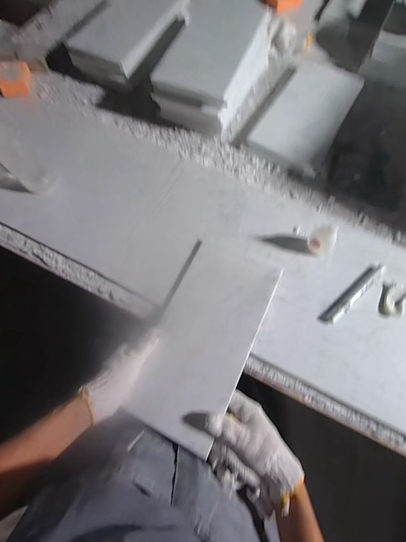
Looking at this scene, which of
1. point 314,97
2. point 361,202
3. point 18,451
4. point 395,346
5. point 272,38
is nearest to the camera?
point 18,451

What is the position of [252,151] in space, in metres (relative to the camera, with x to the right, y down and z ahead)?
(0.109, -0.263, 0.577)

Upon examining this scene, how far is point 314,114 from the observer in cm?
59.0

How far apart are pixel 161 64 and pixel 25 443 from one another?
26.70 inches

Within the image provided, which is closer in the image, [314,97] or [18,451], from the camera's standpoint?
[18,451]

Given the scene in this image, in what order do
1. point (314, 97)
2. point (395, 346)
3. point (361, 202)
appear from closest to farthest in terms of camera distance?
point (395, 346) < point (361, 202) < point (314, 97)

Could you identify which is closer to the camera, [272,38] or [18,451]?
[18,451]

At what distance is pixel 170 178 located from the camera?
0.559 meters

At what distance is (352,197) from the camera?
541 millimetres

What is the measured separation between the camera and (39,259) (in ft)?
1.633

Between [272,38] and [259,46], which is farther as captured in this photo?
[272,38]

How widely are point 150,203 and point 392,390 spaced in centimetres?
53.4

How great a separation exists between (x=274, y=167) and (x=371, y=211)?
21.6 centimetres

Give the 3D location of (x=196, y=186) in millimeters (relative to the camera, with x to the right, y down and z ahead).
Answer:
(-14, -178, 552)

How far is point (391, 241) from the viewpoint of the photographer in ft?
1.651

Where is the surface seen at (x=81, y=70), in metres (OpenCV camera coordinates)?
(-0.303, -0.500, 0.653)

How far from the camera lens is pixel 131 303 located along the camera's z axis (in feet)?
1.528

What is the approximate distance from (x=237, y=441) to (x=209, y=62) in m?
0.698

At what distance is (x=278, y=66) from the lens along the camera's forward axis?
2.234 ft

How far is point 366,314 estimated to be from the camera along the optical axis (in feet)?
1.460

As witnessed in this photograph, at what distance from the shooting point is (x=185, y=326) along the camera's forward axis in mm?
433

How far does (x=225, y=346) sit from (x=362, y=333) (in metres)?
0.233

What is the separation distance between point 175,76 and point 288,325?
528 millimetres
